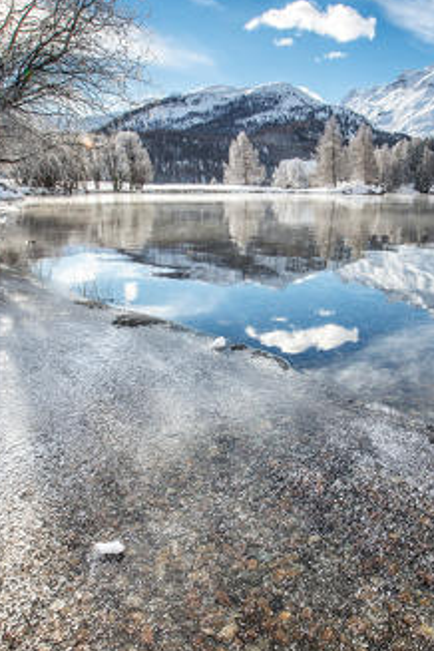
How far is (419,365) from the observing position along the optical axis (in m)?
8.61

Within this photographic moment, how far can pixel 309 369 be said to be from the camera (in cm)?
853

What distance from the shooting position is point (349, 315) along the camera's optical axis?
11.9 meters

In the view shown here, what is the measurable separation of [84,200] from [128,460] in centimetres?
6660

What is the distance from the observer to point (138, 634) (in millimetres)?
3069

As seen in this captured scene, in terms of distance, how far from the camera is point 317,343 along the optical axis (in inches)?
388

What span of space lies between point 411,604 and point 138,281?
13306mm

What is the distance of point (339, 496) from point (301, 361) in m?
4.58

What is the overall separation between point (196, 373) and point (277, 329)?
366cm

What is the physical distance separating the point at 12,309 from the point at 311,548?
9.43 meters

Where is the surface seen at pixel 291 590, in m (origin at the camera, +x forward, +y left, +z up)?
(3.38, -0.52, -1.85)

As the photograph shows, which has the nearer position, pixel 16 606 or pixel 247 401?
pixel 16 606

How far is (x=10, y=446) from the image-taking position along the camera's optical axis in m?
5.38

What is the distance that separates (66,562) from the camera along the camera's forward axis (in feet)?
12.1

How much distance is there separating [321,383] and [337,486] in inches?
118

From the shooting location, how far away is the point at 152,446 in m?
5.36

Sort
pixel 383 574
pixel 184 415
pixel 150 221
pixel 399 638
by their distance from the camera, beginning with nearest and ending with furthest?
pixel 399 638, pixel 383 574, pixel 184 415, pixel 150 221

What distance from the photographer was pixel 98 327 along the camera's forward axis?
1019 cm

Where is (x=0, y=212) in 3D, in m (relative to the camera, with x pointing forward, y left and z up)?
(41.45, 16.46, 8.54)

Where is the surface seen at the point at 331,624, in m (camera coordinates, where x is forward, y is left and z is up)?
(3.08, -0.74, -1.93)

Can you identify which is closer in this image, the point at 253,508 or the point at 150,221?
the point at 253,508

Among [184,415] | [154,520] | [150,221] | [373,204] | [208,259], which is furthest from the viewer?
[373,204]
